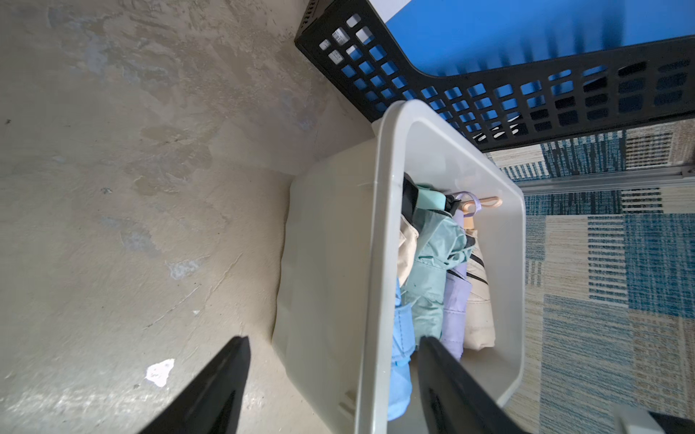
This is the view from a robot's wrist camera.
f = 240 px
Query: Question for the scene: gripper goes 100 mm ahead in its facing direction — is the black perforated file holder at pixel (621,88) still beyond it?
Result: Yes
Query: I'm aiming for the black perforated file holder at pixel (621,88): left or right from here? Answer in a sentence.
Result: To bring the tool in line with the black perforated file holder at pixel (621,88), nudge it right.
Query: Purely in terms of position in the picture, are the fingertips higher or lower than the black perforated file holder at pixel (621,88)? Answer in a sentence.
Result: The fingertips are lower in the picture.
